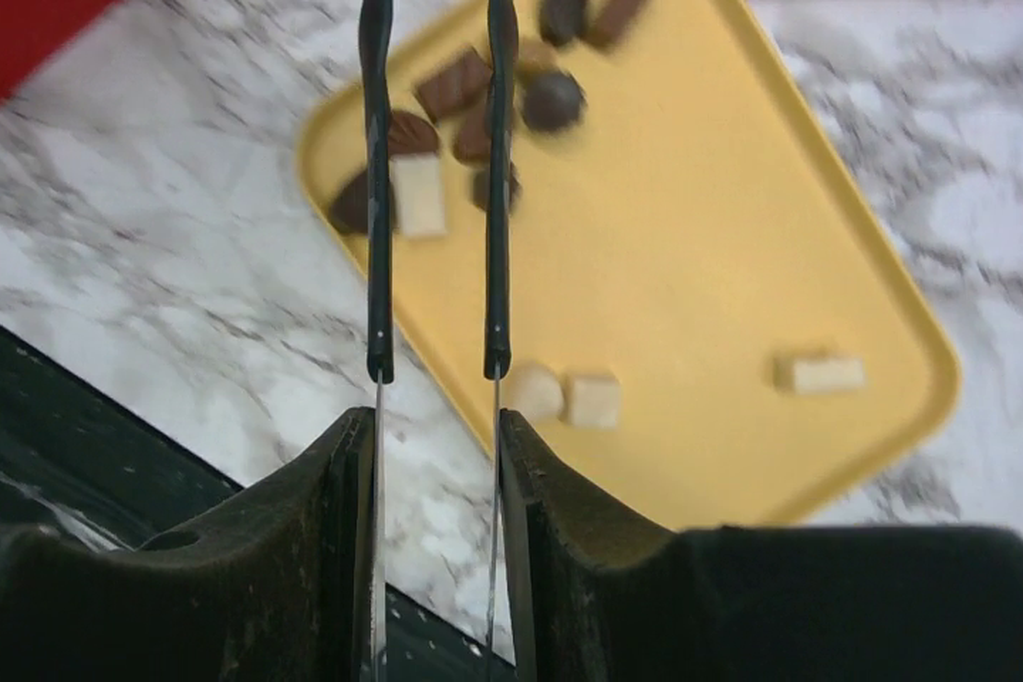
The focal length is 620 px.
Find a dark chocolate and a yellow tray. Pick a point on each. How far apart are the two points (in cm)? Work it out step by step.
Dark chocolate: pixel (554, 100), depth ≈ 27.7 cm
Yellow tray: pixel (705, 259), depth ≈ 30.9 cm
Gap across the image ≈ 10.5 cm
Depth gap = 30.9 - 27.7 = 3.2 cm
Distance = √(gap across the image² + depth gap²) = √(10.5² + 3.2²) = 11.0 cm
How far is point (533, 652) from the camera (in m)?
0.07
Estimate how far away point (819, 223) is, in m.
0.31
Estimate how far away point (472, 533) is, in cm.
32.7
